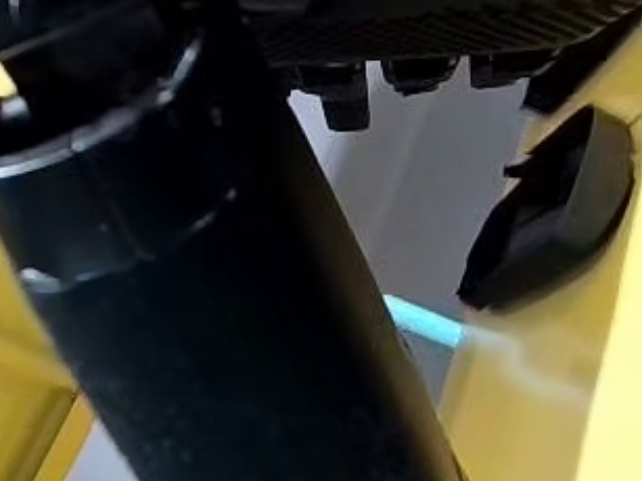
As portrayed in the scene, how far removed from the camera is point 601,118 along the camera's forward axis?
422mm

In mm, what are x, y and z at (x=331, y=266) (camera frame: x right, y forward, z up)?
(1, 60, -2)

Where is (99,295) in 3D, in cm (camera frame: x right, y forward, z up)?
(-1.9, 5.4, -0.5)

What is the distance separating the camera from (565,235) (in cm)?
38.4

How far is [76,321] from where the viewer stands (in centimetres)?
5.6

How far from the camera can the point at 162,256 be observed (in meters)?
0.052

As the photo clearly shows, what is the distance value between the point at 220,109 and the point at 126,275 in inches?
0.62

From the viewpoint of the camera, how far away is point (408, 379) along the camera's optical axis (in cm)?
6.9

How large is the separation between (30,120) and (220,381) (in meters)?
0.029

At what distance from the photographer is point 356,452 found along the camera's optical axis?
0.207ft

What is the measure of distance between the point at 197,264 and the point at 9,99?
2.4 cm

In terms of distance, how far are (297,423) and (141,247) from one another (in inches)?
0.88

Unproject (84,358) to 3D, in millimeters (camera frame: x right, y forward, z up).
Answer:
(-22, 58, -11)

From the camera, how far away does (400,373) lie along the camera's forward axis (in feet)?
0.219

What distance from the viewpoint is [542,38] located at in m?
0.074

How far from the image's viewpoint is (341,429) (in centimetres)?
6.2

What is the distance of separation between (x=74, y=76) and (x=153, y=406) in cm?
3.0

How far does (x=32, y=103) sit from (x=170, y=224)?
0.018 meters
